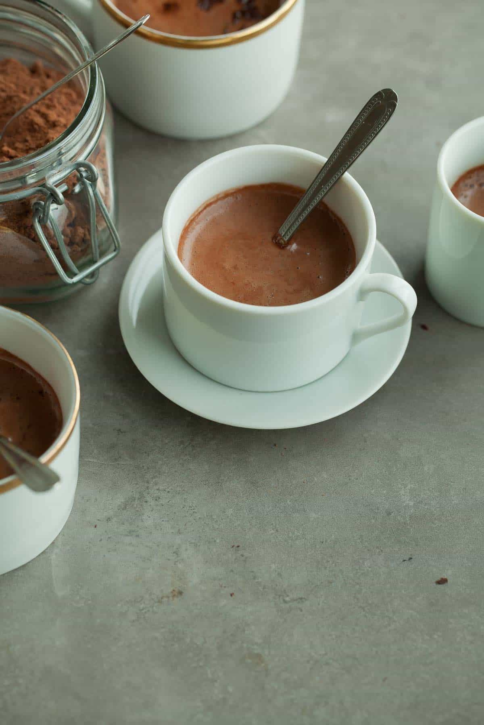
A gripper closing on the cup rim seen at (257, 307) needs an opening of about 8.5 centimeters.
For the white cup seen at (271, 328), the width is 9.9 centimeters.
Side to side, the width of the metal wire clasp seen at (50, 220) is about 3.2 centimeters.
In the real scene, the metal wire clasp seen at (50, 220) and the white saucer seen at (245, 402) are separated by 11.1 centimeters, point to point.
The distance from the camera to the white cup seen at (271, 328) is 46.1 centimeters.
The camera is separated from the metal wire clasp seen at (50, 220) by 48.6 centimeters.
